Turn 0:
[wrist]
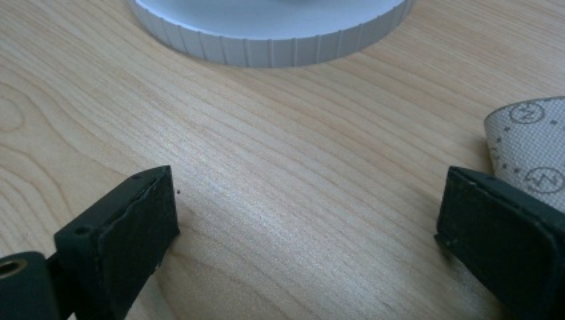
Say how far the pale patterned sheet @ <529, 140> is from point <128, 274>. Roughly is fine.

around 5 in

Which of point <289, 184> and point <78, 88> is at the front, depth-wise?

point <289, 184>

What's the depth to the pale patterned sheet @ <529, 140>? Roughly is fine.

around 3 in

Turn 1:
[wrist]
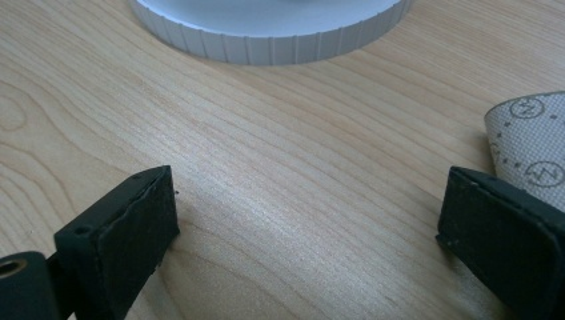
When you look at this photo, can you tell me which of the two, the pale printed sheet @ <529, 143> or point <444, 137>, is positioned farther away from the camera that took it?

point <444, 137>

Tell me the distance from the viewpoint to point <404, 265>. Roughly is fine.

around 4 in

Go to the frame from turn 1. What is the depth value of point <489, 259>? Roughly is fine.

around 3 in

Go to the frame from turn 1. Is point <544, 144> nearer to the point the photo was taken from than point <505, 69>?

yes

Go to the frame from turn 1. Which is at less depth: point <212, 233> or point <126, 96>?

point <212, 233>

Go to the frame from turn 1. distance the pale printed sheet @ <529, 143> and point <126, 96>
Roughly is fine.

around 6 in

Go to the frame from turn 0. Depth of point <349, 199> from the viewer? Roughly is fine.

around 4 in

